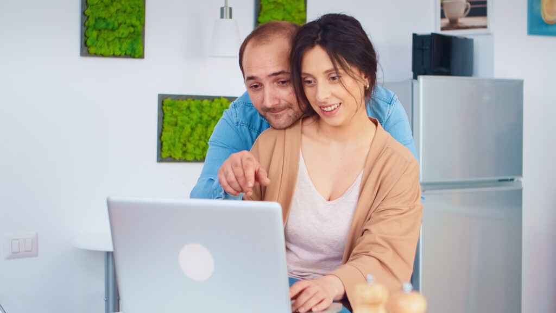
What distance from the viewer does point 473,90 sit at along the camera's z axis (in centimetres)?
298

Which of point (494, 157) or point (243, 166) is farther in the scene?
point (494, 157)

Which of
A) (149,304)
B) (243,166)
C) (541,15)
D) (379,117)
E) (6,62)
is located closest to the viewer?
(149,304)

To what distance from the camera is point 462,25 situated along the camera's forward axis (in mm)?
3471

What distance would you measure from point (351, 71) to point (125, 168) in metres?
2.05

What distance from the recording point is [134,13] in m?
2.95

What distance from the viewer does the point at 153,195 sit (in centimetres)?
305

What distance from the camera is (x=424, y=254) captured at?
285 cm

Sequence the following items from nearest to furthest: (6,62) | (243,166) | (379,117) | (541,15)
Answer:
(243,166) < (379,117) < (6,62) < (541,15)

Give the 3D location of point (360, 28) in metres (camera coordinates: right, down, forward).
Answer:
(0.17, -0.27, 1.21)

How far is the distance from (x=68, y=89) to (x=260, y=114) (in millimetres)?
1787

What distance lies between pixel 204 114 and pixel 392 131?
1.71 meters

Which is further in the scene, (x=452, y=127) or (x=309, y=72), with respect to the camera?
(x=452, y=127)

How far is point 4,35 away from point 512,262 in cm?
287

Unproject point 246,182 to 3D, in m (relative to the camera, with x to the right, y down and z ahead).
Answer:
(-0.06, 0.05, 1.04)

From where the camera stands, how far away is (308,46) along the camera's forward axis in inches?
46.7

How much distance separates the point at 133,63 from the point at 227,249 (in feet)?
7.84

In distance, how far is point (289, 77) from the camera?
4.34 ft

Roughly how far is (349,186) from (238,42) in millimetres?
1900

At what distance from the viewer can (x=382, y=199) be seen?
114cm

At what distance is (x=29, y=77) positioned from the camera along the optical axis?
9.20ft

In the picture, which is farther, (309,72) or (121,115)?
(121,115)

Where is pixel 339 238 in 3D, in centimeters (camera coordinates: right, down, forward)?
(13, 17, 120)
